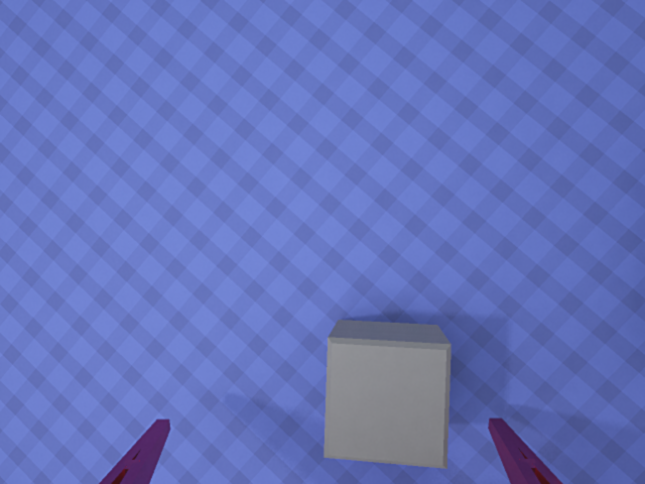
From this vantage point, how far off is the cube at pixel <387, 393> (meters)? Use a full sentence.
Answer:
The camera is separated from the cube at pixel <387, 393> by 0.138m.
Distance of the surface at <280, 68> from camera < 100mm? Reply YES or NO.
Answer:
NO
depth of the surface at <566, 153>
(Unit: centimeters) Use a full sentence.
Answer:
The surface at <566, 153> sits 16.7cm from the camera.
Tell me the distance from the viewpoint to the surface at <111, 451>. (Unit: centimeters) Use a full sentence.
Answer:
Seen from the camera, the surface at <111, 451> lies at a depth of 18.8cm.
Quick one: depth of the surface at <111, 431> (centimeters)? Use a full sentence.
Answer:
From the lens, the surface at <111, 431> is about 18.8cm away.
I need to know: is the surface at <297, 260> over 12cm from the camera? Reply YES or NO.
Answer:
YES
